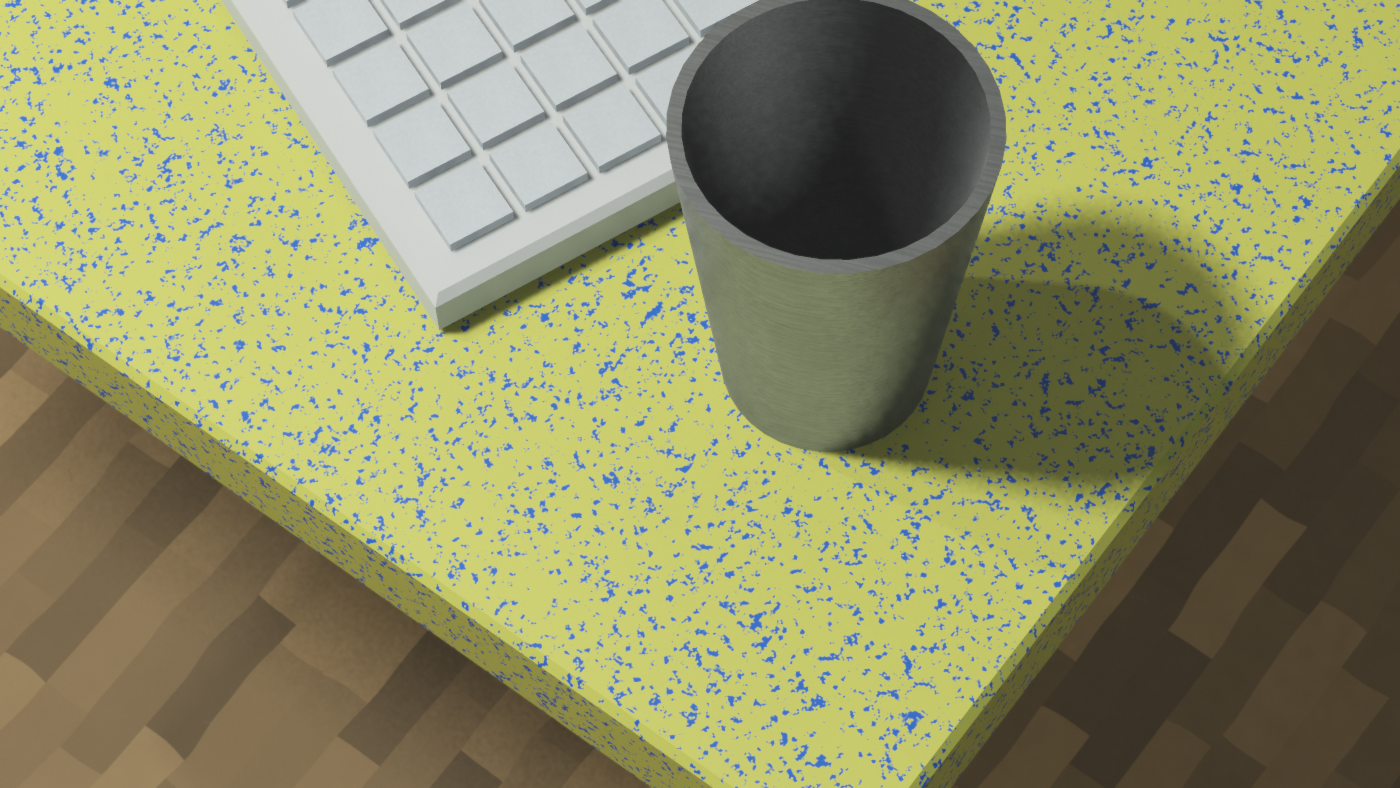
(1) How far off is the point at (359, 268) from the cup seen at (833, 180)? Roughly is fine. Tell me briefly.
Solution: Close to 0.11 meters.
(2) Work out how far the point at (359, 268) is from the camera's viewpoint. Roughly is fine. Tell me briefly.
Solution: 0.74 meters, roughly.
(3) Tell me the distance between the point at (487, 233) and the point at (768, 334). Roughly is fine. Tell me briefly.
Solution: About 0.09 meters, straight-line.
(4) Tell me how far into the scene the cup seen at (833, 180) sits, measured from the camera. Roughly is fine. Tell me briefly.
Solution: 0.71 meters or so.
(5) Report the depth value at the point at (487, 233). Roughly is fine. Tell me briefly.
Solution: About 0.73 meters from the camera.
(6) I'd like the distance from the camera to the point at (331, 159). Roughly is fine. Answer in a sentence.
Solution: I'd say 0.75 meters.
(7) What depth would a depth sensor at the camera report for the point at (443, 44)? Roughly is fine. Tell me briefly.
Solution: Somewhere near 0.75 meters.
(8) Any idea how far the point at (331, 159) is from the point at (590, 223)? Roughly is fine. Tell me briefly.
Solution: About 0.06 meters.
